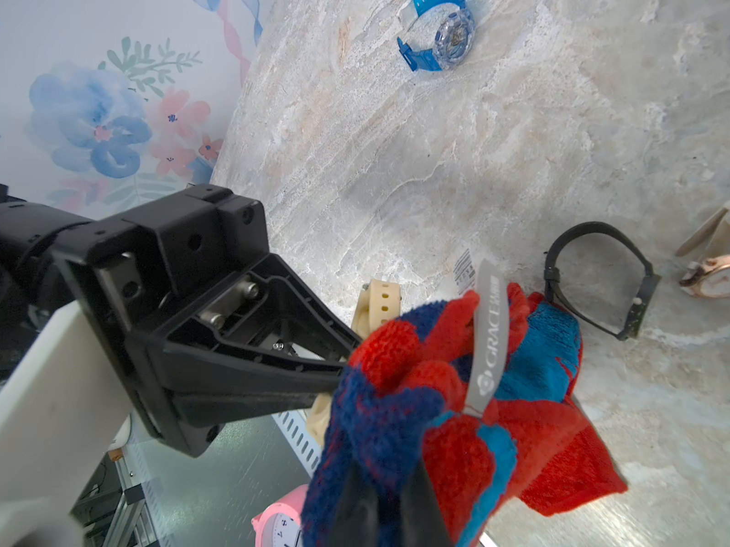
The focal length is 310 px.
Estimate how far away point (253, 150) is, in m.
0.483
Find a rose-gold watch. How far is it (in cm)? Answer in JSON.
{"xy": [722, 276], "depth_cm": 17.9}
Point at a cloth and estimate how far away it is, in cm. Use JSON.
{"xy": [403, 356], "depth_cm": 8.5}
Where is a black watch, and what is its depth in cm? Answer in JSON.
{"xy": [585, 229], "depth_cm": 22.8}
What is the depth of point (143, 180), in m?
0.541
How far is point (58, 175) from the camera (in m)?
0.464
